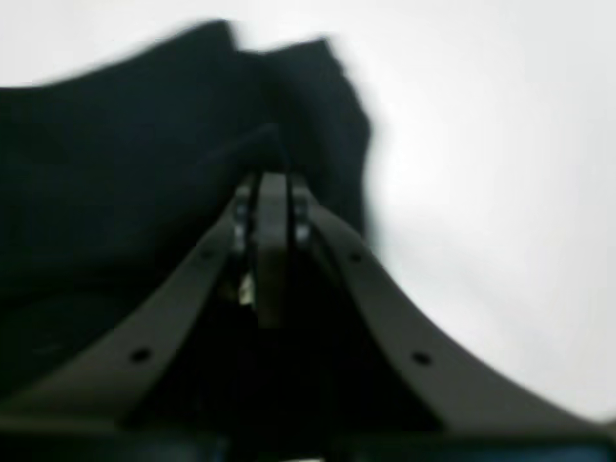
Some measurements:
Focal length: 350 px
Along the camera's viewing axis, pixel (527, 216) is 20.8 cm out.
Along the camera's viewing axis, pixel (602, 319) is 21.6 cm out.
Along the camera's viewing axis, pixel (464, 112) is 20.2 cm out.
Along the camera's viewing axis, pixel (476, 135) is 20.3 cm out.
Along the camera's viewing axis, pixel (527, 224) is 20.8 cm out.
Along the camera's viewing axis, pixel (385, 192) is 19.8 cm out.
